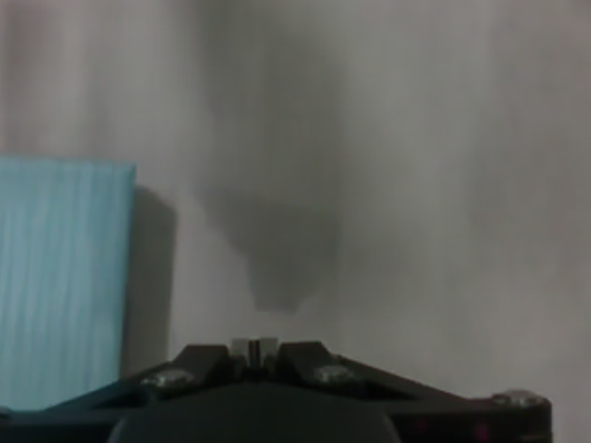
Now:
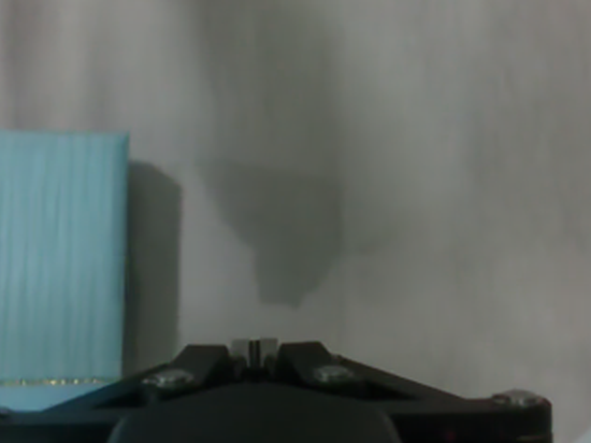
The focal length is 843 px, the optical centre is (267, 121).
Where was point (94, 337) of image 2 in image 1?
[90, 372]
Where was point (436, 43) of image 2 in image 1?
[440, 83]
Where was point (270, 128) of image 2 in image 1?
[269, 158]
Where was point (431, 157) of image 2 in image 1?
[429, 196]
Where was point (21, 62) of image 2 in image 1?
[18, 79]
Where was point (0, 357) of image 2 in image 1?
out of view
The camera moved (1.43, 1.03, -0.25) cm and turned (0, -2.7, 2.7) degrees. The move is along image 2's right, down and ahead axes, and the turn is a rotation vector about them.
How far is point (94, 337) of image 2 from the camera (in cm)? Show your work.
In image 1: (90, 372)
Lens distortion: small
Corrected for the turn = (90, 372) rotated by (0, 2.7, -2.7) degrees = (143, 377)
Disparity in x = 143 - 94 = 49 px
Pixels from centre = 143 - 267 = -124 px
Depth = (focal length * move right - pixels from centre * move ahead) / disparity = (843 * 1.43 - (-124) * (-0.25)) / 49 = (1205.49 - 31) / 49 = 1174.49 / 49 = 24.0 cm
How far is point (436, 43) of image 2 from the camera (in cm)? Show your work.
In image 1: (440, 83)
Lens distortion: small
Corrected for the turn = (440, 83) rotated by (0, 2.7, -2.7) degrees = (480, 73)
Disparity in x = 480 - 436 = 44 px
Pixels from centre = 480 - 267 = 213 px
Depth = (focal length * move right - pixels from centre * move ahead) / disparity = (843 * 1.43 - 213 * (-0.25)) / 44 = (1205.49 - (-53.25)) / 44 = 1258.74 / 44 = 28.6 cm
